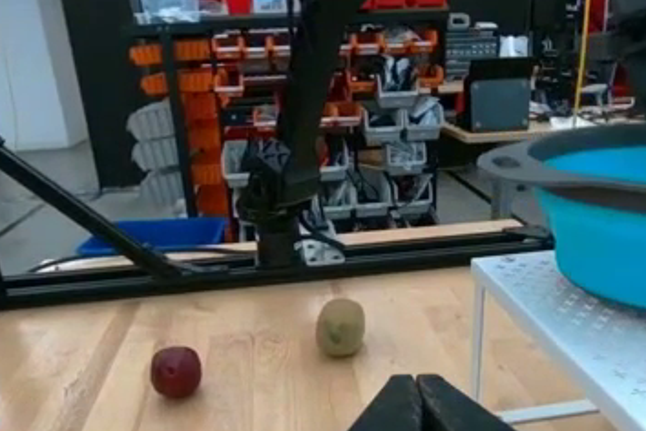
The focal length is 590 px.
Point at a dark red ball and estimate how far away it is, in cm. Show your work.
Position in the image: (176, 367)
Edges: (176, 347), (176, 399)
Size in the image = 399 - 347 = 52 px
Real size ≈ 4.4 cm
Depth = focal length × real size / size in the image = 590 × 4.4 / 52 = 49.9 cm
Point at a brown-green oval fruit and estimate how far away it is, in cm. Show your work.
Position in the image: (342, 315)
Edges: (340, 300), (340, 357)
Size in the image = 357 - 300 = 57 px
Real size ≈ 5.5 cm
Depth = focal length × real size / size in the image = 590 × 5.5 / 57 = 56.9 cm
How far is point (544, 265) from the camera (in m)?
0.404
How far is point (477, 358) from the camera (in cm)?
44.2
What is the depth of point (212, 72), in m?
2.481
